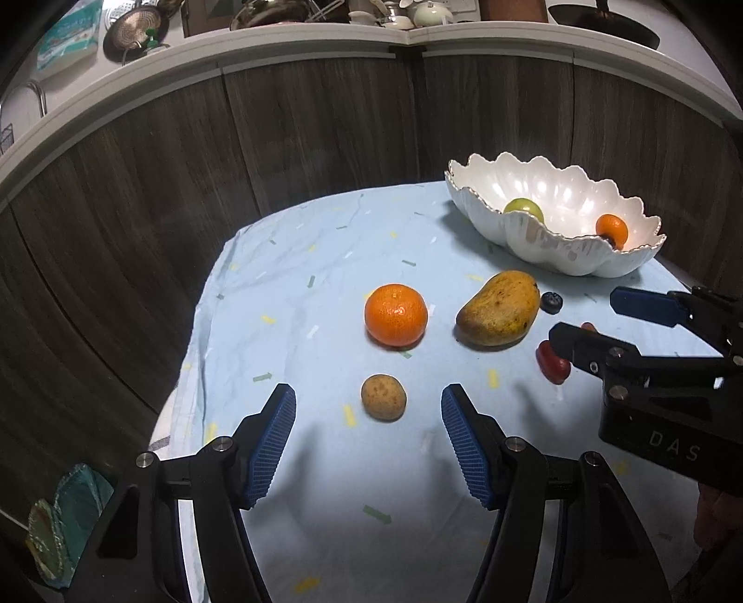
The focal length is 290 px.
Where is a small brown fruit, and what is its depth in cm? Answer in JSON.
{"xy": [384, 397], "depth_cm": 15.2}
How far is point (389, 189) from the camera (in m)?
0.435
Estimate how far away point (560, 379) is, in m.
0.155
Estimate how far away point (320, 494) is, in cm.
13.0
